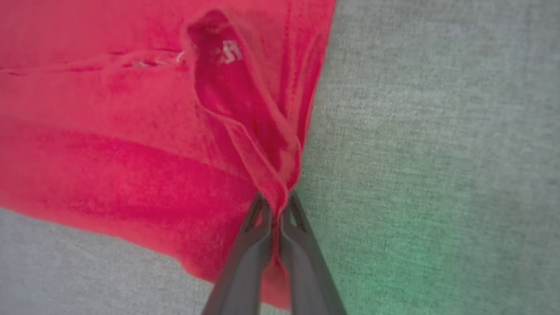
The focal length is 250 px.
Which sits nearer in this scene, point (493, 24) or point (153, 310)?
point (493, 24)

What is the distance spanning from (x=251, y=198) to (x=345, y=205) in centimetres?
3.7

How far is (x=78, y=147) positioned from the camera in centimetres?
11.7

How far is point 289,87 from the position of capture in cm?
9.6

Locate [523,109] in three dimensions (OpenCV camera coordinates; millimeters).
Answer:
(82, -16, 84)

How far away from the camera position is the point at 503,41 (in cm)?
8.5

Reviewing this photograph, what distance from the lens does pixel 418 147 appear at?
0.297 feet

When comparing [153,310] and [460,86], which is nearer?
[460,86]

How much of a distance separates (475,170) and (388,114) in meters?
0.036

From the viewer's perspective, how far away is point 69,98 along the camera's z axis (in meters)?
0.114

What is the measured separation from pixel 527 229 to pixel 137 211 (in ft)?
0.510

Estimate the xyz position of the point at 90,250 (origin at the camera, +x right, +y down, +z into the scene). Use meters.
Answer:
(-0.100, 0.048, 0.123)

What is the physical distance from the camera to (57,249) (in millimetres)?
129

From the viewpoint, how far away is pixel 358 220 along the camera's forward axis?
0.095 meters

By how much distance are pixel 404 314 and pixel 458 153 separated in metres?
0.064

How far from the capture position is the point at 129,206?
113mm

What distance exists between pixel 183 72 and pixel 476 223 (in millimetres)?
126

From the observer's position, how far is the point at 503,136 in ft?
0.281

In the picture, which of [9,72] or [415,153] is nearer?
[415,153]

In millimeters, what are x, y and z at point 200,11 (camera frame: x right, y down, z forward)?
(-32, -59, 102)

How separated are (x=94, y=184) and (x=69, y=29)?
0.075 m
